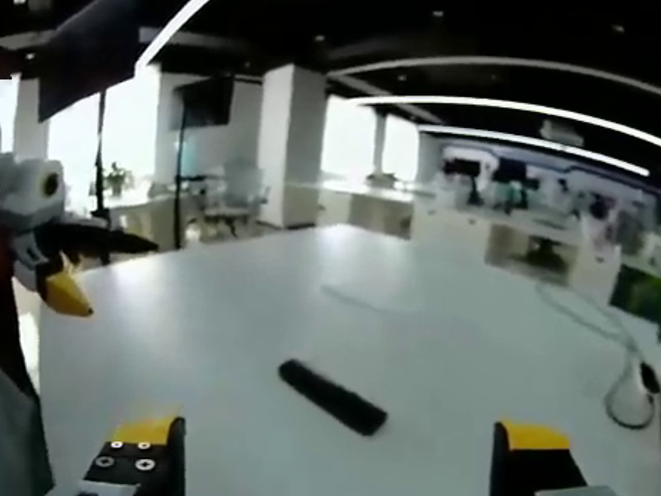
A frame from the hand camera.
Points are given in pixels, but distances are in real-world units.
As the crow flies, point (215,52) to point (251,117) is 110.4 centimetres.
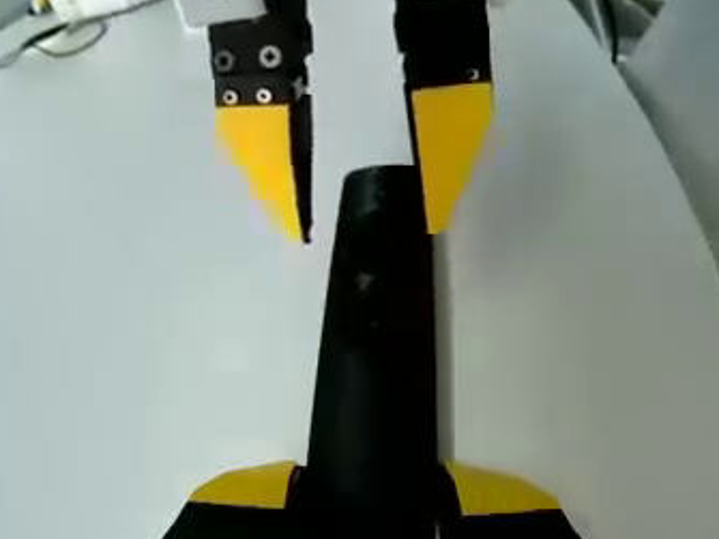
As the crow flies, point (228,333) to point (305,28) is 11.2 centimetres.
